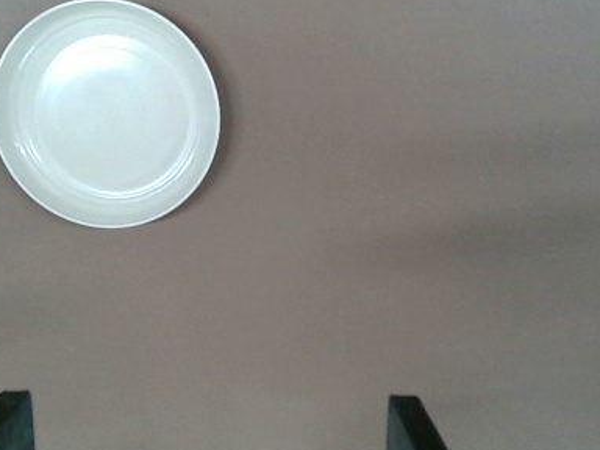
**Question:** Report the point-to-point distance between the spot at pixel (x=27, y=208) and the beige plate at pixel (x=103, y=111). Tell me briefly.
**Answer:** I get 121 millimetres.

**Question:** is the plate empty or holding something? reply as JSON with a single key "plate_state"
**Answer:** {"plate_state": "empty"}

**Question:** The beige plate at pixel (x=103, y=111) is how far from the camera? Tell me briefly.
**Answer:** I'd estimate 523 millimetres.

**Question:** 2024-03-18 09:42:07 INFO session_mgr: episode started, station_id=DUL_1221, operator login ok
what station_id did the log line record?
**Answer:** The station_id is DUL_1221.

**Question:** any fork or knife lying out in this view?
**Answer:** No, there's no fork or knife in view.

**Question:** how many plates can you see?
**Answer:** There is one plate.

